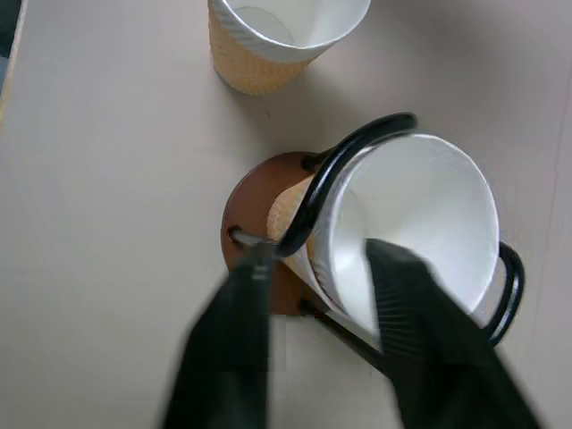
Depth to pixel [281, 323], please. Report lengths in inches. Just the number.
9.4

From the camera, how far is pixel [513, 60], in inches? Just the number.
11.6

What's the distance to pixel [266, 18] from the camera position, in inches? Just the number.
8.9

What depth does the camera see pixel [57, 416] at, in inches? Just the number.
7.9

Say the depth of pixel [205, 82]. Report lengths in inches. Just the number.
8.7

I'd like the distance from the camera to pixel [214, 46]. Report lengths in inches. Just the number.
7.5

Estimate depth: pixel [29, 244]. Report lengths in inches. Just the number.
7.6

